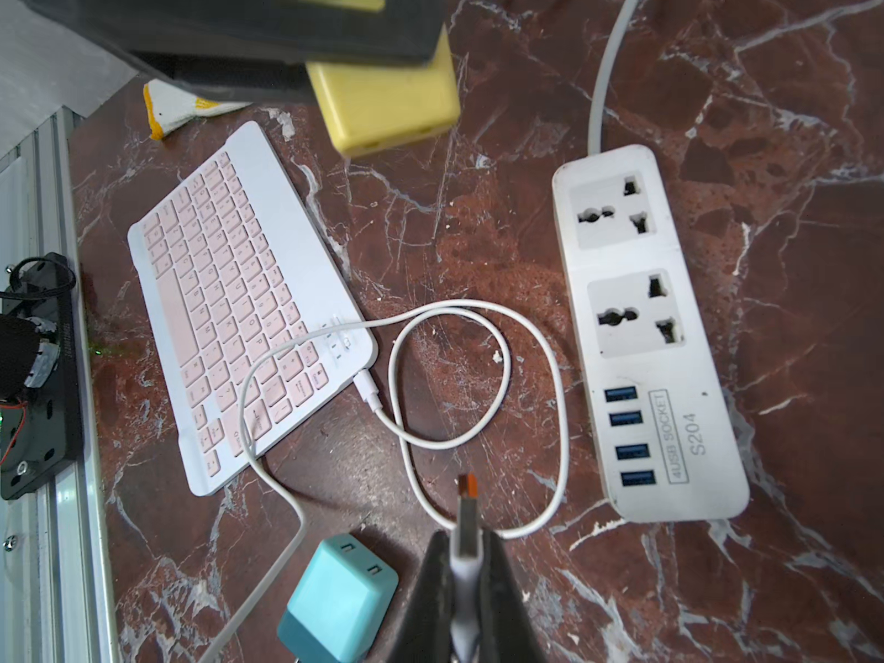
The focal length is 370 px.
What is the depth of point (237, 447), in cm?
23.6
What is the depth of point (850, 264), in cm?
17.0
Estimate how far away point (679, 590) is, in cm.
15.8
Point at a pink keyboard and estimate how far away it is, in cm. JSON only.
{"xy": [229, 256], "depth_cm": 28.4}
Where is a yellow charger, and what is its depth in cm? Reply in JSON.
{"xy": [384, 106], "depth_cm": 9.2}
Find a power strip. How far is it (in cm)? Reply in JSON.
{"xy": [671, 468], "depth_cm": 14.4}
